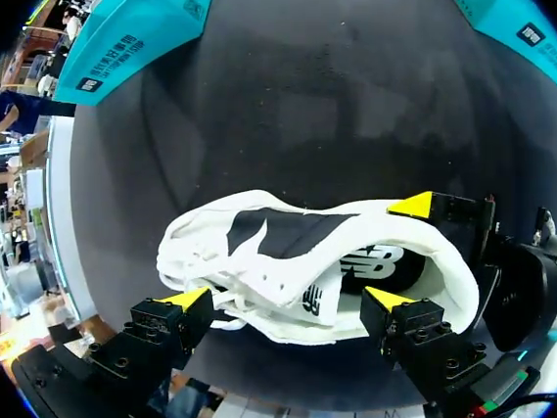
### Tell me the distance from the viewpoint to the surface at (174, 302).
8.1 cm

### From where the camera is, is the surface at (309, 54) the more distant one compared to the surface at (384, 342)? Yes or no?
yes

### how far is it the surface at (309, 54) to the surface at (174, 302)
25.1 cm

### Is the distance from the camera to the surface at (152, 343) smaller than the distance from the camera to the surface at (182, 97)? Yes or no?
yes

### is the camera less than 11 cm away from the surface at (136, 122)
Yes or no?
no

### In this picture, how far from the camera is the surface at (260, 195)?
20.7 cm

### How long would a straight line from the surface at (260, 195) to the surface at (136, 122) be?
26.2 cm

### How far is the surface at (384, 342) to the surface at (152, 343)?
9.3 cm

